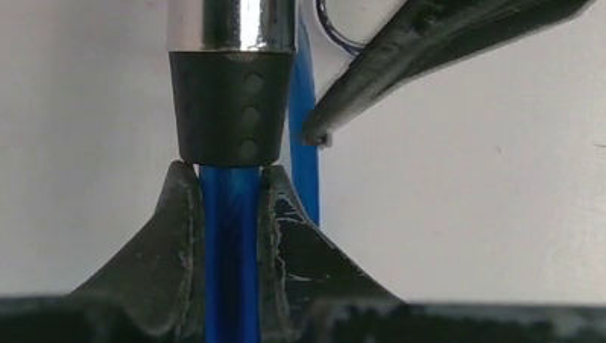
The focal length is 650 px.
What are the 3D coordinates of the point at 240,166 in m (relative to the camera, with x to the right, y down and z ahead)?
(-0.012, -0.001, 0.120)

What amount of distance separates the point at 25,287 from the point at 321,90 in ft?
0.595

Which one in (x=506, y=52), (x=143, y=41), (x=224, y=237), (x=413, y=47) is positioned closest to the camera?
(x=224, y=237)

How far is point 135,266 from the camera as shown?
88mm

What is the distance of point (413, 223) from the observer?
1.005ft

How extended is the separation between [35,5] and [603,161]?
285 millimetres

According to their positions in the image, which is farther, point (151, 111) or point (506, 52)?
point (151, 111)

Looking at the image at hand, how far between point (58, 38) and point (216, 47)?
24.6 centimetres

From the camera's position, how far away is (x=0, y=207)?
0.331 metres

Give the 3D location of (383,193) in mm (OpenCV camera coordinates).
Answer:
(36, 9, 307)

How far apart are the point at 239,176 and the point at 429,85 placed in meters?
0.198

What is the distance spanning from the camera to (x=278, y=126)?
12.3 cm

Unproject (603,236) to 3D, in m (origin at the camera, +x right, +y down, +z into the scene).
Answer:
(0.128, 0.027, 0.297)

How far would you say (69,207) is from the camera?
327 millimetres

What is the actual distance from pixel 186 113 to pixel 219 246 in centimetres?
3.2

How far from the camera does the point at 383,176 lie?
0.307 meters

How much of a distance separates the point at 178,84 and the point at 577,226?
0.763ft

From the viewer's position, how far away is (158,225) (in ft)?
0.339

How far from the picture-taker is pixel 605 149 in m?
0.296

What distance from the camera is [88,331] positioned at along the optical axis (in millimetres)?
34

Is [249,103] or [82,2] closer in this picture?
[249,103]

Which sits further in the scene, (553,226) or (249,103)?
(553,226)

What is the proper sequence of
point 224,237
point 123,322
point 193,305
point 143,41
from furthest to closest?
point 143,41
point 224,237
point 193,305
point 123,322
